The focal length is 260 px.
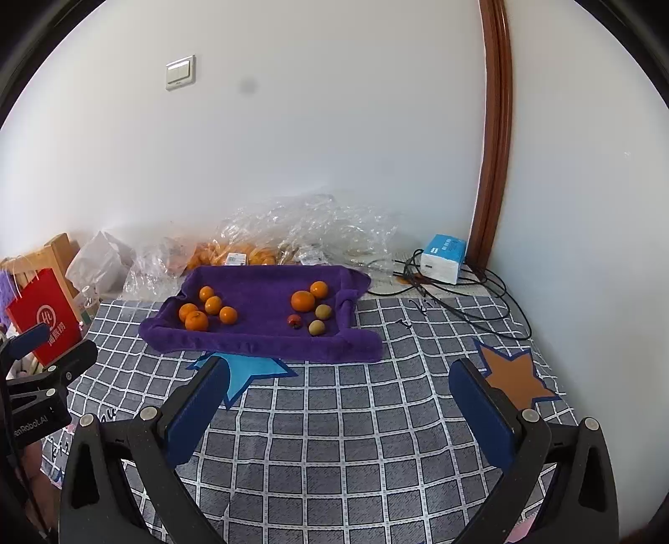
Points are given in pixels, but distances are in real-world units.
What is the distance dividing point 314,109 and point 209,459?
2.179 ft

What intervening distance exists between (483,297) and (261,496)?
1.724ft

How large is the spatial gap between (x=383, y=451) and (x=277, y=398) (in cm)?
15.2

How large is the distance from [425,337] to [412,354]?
52mm

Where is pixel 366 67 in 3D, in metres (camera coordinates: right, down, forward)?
(0.061, -0.497, 0.429)

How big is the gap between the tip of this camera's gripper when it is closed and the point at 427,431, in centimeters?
21.7

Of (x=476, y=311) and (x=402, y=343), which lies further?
(x=476, y=311)

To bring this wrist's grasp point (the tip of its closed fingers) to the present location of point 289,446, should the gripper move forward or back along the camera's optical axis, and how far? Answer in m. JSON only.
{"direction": "forward", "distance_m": 0.121}

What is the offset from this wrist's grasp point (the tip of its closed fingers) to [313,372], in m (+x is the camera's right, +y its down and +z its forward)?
(-0.037, 0.086, 0.217)

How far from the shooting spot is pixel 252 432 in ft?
0.857

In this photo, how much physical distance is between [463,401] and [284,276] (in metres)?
0.459

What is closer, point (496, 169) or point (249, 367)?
point (249, 367)

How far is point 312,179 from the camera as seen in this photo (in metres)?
0.577

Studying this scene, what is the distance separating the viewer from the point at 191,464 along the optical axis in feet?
0.687

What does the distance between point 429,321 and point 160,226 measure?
29.19 inches

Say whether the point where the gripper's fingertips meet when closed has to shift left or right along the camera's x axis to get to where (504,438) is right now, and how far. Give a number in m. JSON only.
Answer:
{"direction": "right", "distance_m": 0.051}

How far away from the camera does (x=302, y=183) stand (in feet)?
1.907

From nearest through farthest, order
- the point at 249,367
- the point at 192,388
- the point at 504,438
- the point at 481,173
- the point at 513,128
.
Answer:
the point at 504,438 → the point at 192,388 → the point at 249,367 → the point at 513,128 → the point at 481,173

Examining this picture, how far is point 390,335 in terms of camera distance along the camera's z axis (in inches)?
15.90

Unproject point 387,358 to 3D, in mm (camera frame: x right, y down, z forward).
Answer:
(72, 108, 365)

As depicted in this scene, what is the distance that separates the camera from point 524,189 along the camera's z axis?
1.484 feet

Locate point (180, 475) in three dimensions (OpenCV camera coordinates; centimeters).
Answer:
(-18.6, 22.2, 19.4)

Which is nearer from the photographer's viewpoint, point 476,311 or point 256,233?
point 476,311

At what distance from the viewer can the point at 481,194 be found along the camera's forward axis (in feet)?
1.906

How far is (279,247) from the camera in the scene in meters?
0.588

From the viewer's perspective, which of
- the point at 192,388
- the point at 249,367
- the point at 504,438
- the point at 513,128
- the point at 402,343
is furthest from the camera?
the point at 513,128

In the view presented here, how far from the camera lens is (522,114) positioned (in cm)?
38.4
